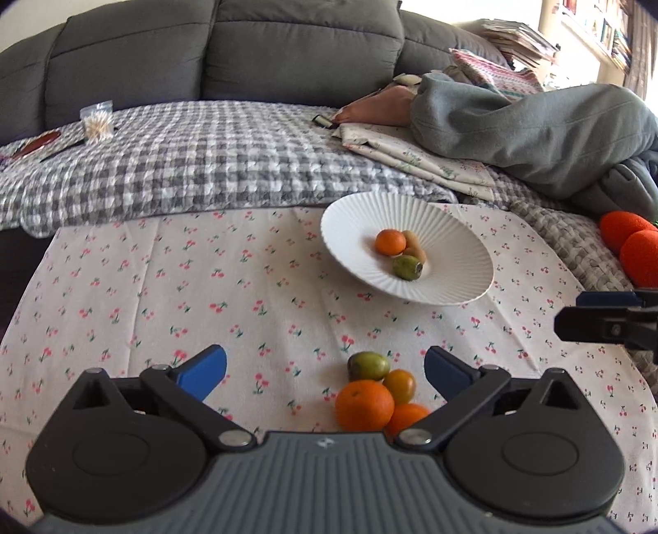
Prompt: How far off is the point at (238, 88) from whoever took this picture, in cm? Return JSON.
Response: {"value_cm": 73.6}

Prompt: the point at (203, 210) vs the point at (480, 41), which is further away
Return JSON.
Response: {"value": "point at (480, 41)"}

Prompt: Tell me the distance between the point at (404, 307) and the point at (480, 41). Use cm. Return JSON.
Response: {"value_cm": 122.7}

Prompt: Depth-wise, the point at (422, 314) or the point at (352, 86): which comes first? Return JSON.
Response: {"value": "point at (422, 314)"}

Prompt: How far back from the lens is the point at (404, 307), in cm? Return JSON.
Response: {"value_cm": 32.8}

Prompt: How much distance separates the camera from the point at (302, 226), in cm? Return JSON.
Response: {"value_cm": 40.6}

